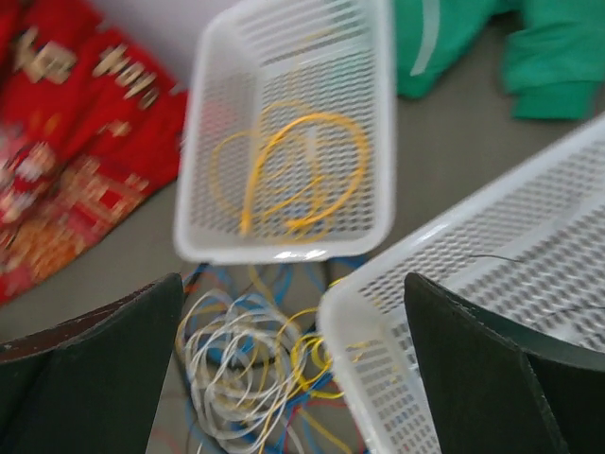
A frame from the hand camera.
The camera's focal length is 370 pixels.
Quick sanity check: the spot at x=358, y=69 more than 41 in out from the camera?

No.

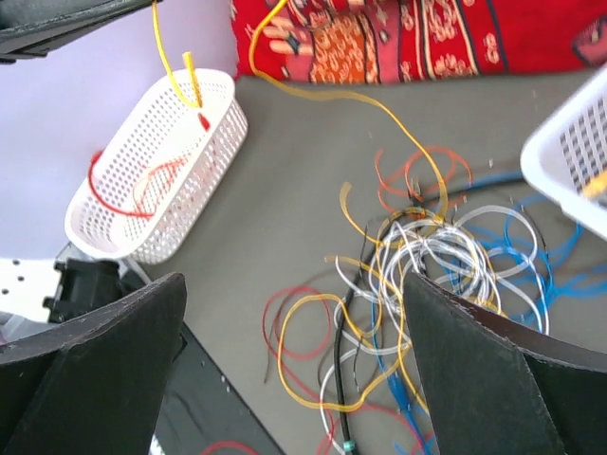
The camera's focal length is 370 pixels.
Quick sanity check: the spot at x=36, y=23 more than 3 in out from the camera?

Yes.

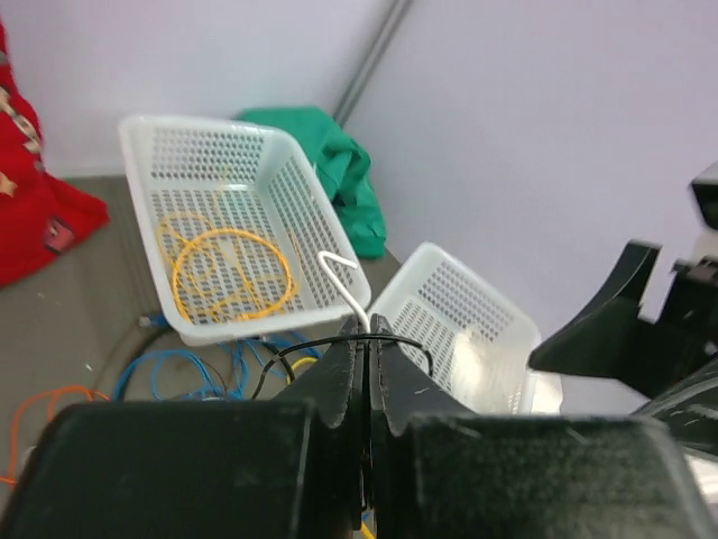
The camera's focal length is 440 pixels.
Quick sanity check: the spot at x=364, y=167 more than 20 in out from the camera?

Yes.

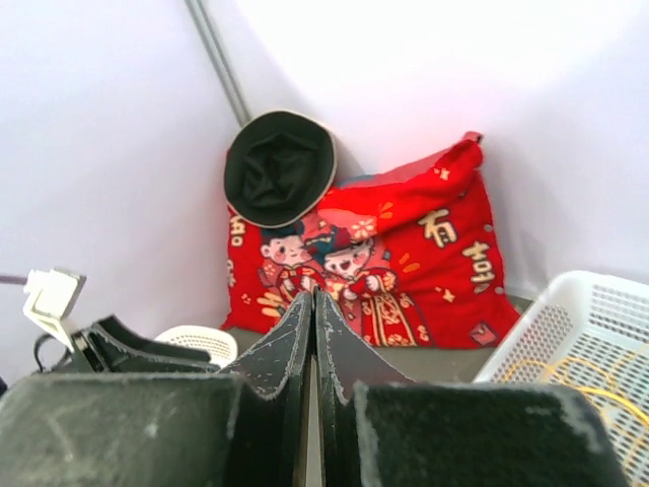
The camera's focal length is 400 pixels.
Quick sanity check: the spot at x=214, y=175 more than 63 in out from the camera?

No.

